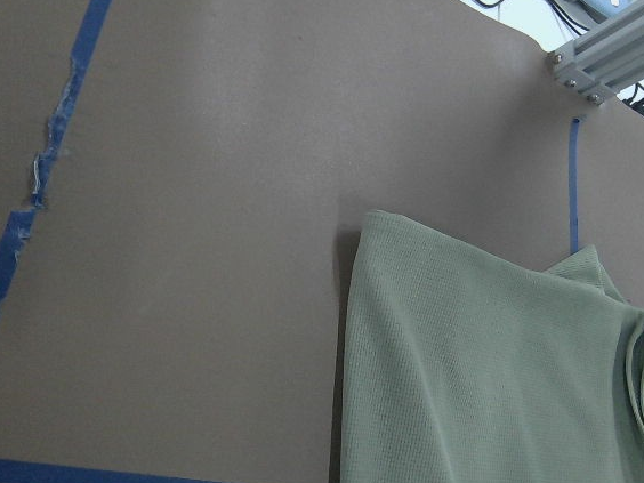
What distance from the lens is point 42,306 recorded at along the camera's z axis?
248mm

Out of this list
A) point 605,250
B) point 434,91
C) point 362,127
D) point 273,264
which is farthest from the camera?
point 605,250

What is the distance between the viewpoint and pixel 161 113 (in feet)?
0.984

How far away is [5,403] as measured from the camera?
0.757 ft

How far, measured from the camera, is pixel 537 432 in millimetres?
377

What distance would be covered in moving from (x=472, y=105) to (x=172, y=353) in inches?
12.04

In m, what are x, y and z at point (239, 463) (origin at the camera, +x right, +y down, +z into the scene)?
(-0.043, 0.114, 0.273)

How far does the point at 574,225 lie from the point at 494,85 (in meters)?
0.139

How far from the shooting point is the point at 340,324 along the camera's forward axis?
32.2 centimetres

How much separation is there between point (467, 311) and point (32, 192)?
0.279m

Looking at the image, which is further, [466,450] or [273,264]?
[466,450]

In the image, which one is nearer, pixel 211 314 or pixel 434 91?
pixel 211 314

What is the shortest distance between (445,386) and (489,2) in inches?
20.52

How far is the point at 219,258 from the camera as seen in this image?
295 millimetres

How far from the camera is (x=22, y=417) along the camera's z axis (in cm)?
23.3

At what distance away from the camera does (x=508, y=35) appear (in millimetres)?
480

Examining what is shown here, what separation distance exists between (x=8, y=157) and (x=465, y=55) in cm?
34.8

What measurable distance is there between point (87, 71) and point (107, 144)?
0.042m

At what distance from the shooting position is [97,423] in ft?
0.809

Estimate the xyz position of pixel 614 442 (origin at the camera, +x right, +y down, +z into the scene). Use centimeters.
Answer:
(22.9, 15.7, 41.2)

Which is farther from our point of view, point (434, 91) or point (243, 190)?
point (434, 91)

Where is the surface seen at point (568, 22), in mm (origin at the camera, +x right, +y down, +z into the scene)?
(345, -307, 744)

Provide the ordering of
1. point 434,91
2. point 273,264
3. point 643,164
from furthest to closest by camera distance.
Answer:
point 643,164 > point 434,91 > point 273,264
